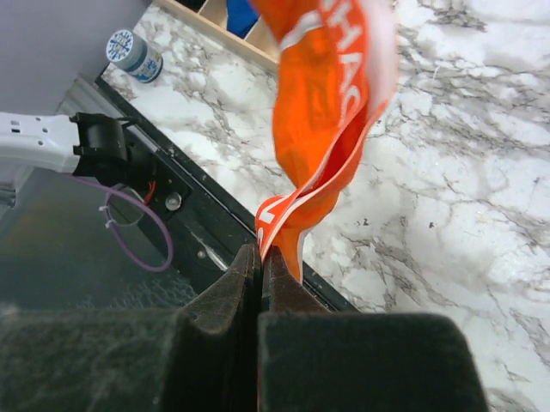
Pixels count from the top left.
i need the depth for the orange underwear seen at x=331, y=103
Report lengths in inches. 6.8 in
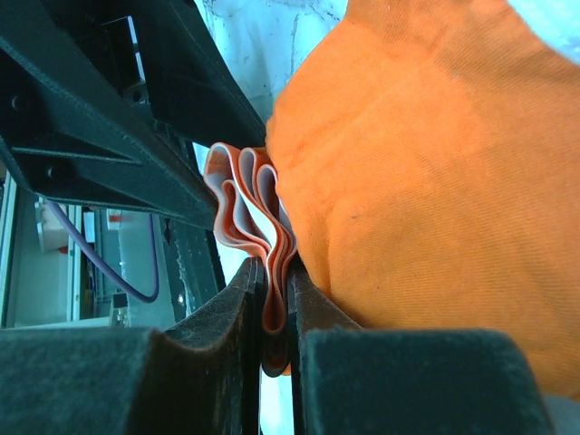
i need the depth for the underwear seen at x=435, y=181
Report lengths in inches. 3.1 in
